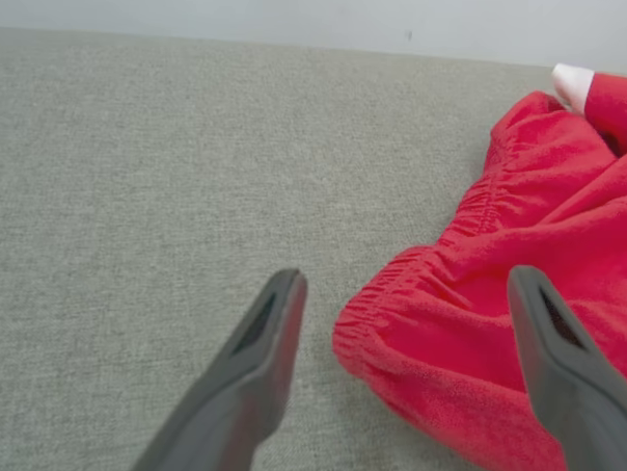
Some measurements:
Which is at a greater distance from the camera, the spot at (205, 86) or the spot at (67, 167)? The spot at (205, 86), I'd say.
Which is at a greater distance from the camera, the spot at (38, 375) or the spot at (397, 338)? The spot at (38, 375), I'd say.
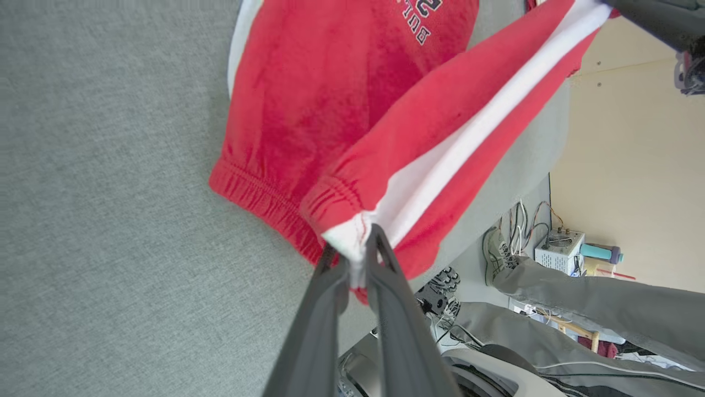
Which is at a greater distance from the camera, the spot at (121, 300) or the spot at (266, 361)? The spot at (266, 361), I'd say.
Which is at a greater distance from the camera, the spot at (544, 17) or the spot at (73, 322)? The spot at (544, 17), I'd say.
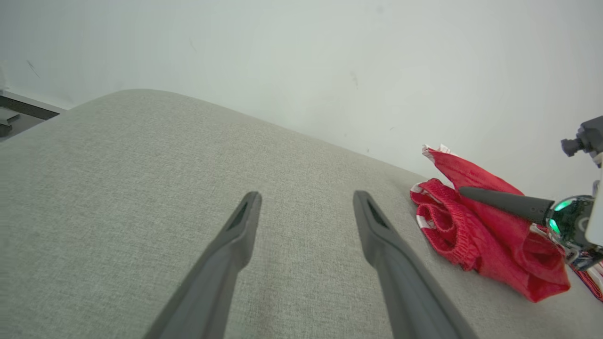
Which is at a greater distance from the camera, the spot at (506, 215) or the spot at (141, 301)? The spot at (506, 215), I'd say.
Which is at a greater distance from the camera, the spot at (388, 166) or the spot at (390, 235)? The spot at (388, 166), I'd say.
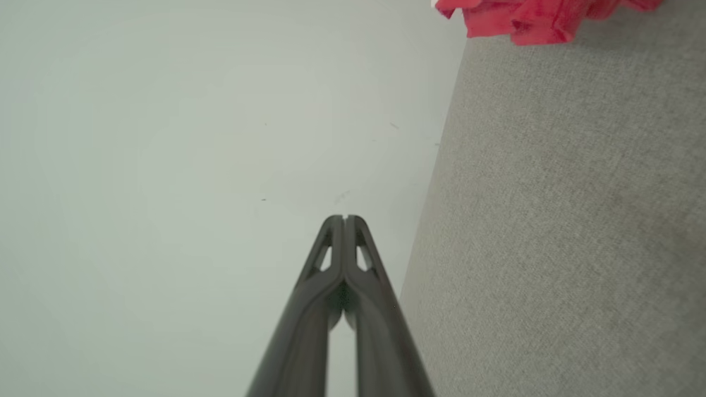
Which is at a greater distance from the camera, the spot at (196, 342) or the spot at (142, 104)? The spot at (196, 342), I'd say.
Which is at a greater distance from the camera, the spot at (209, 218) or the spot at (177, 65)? The spot at (209, 218), I'd say.
